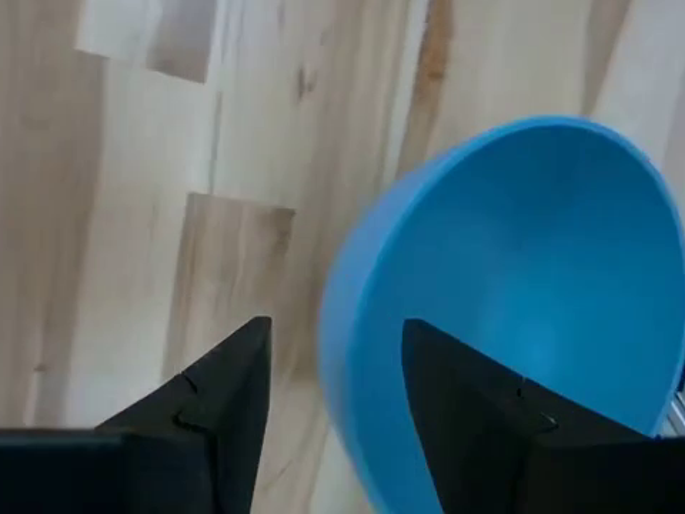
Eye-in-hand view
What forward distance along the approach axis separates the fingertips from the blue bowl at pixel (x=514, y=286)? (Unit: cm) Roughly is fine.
About 9 cm, forward only.
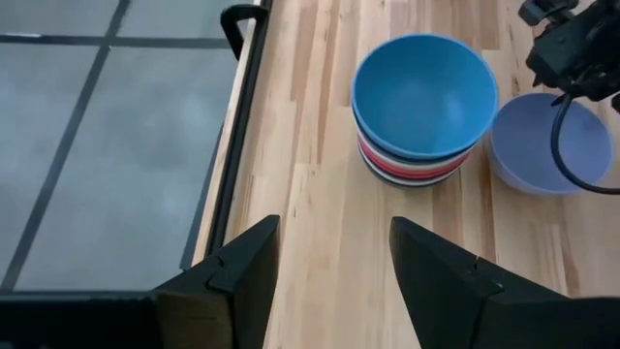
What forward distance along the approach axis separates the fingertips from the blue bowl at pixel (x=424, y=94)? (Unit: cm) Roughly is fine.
About 31 cm, forward only.
